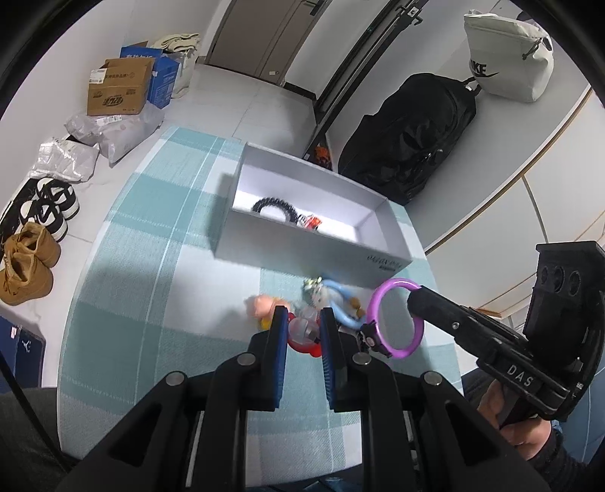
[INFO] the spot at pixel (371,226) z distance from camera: 28.5 cm
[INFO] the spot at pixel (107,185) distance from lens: 57.7 cm
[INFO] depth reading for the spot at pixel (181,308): 15.4 cm
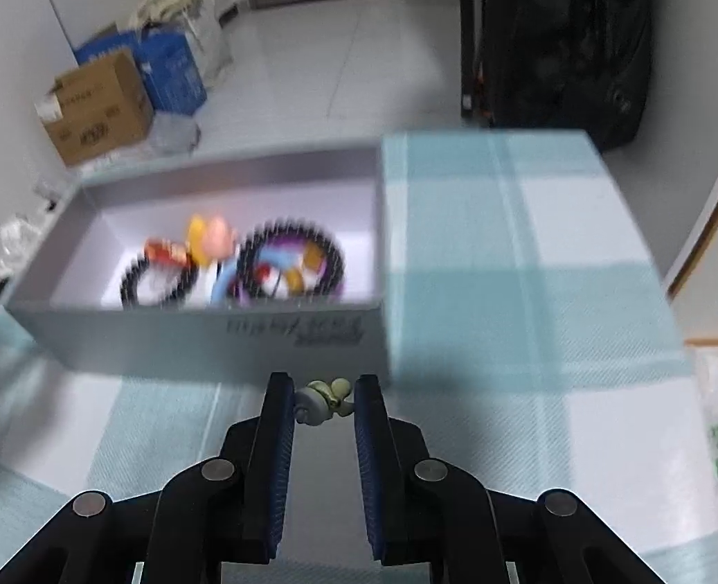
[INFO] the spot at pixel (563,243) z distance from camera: 21.8 cm
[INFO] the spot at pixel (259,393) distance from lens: 18.6 cm
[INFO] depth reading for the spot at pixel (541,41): 34.9 cm
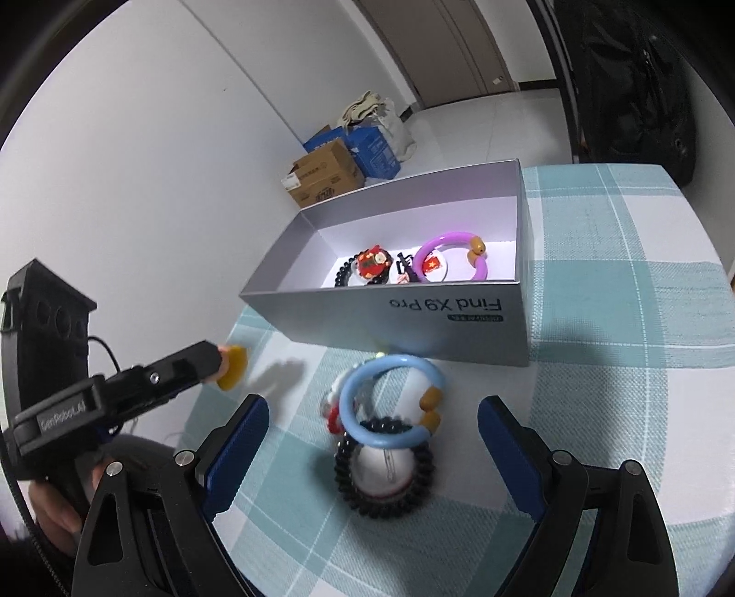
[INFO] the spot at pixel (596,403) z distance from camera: 9.5 cm
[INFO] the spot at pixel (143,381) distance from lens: 10.1 cm
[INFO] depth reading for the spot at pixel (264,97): 92.1 cm
